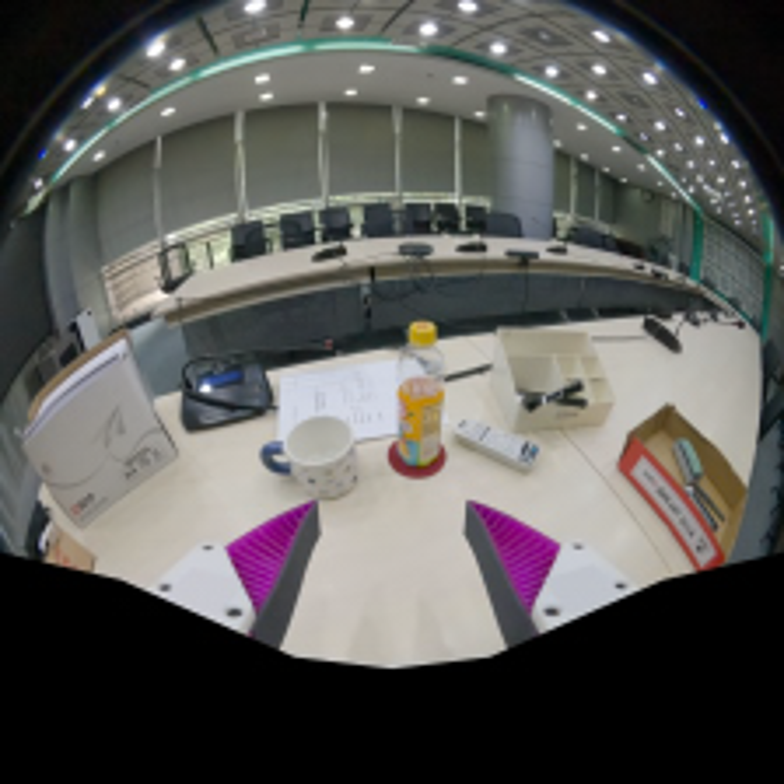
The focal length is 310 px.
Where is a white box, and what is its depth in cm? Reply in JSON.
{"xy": [533, 362], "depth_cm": 52.3}
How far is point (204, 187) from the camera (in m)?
3.086
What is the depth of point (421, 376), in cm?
35.1
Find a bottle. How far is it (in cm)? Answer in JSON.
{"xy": [421, 365], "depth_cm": 34.6}
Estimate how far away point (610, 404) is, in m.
0.463
